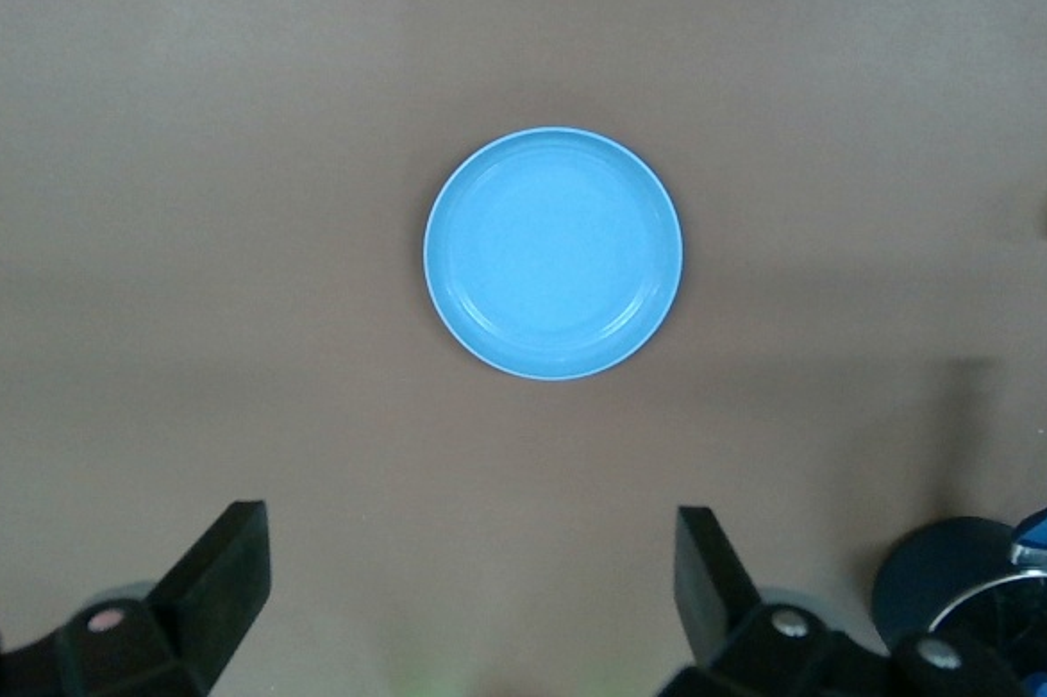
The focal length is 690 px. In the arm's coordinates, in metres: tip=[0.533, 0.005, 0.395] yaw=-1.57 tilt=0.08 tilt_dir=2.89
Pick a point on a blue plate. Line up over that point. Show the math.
Blue plate: pixel (552, 240)
Where the gripper would land: (515, 250)
Error right in the image ≈ 0.029 m
Error up in the image ≈ 0.008 m
Image right, in the arm's axes = (cos(yaw), sin(yaw)) = (cos(-1.57), sin(-1.57)) = (0.001, -1.000)
Image up, in the arm's axes = (-sin(yaw), cos(yaw)) = (1.000, 0.001)
Move = error right × image right + error up × image up = 0.029 × (0.001, -1.000) + 0.008 × (1.000, 0.001) = (0.008, -0.029) m
Target = tip + move = (0.533, 0.005) + (0.008, -0.029) = (0.541, -0.024) m
Length of the move = √(0.008² + (-0.029)²) = 0.030 m
Lined up already (within 0.02 m)? 0.030 ≥ 0.02, so no
